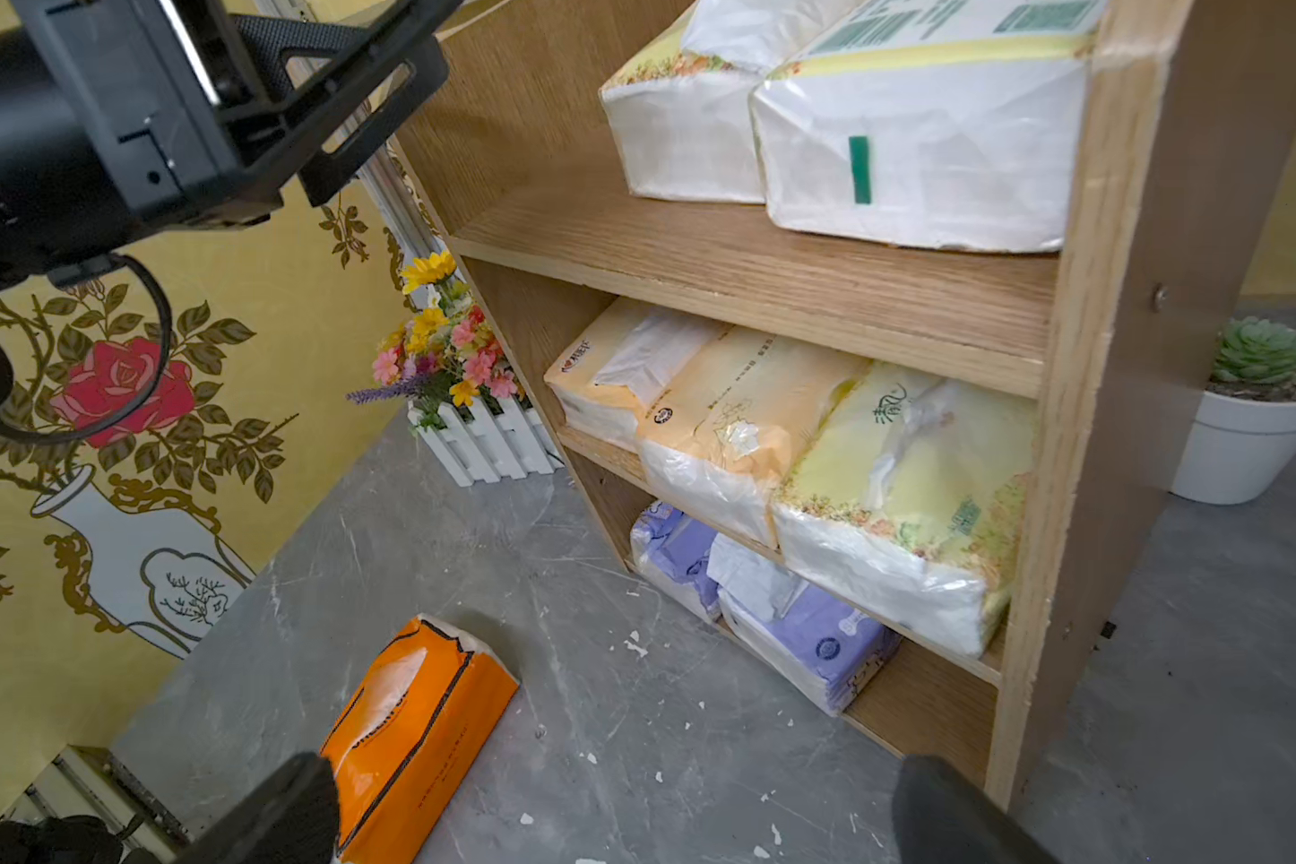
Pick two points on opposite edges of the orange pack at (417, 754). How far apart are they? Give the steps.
Real size ~ 10.1 cm
Edge pixels: (344, 710), (461, 781)
Apparent size = sqrt((461 - 344)**2 + (781 - 710)**2) = 137 px
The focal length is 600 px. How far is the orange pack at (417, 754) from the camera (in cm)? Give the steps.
Depth = focal length * real size / apparent size = 600 * 10.1 / 137 = 44.2 cm
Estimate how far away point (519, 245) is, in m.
0.308
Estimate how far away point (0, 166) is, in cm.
16.2
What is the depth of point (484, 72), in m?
0.333
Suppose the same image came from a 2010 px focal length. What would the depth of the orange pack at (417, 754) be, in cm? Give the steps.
Depth = focal length * real size / apparent size = 2010 * 10.1 / 137 = 148.2 cm
